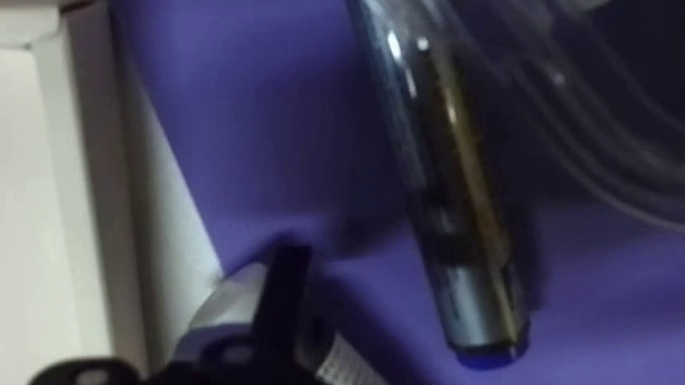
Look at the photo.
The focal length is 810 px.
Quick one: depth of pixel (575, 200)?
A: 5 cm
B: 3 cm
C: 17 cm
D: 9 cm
C
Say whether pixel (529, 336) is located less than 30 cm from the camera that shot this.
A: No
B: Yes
B
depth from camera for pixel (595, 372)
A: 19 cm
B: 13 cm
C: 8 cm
A
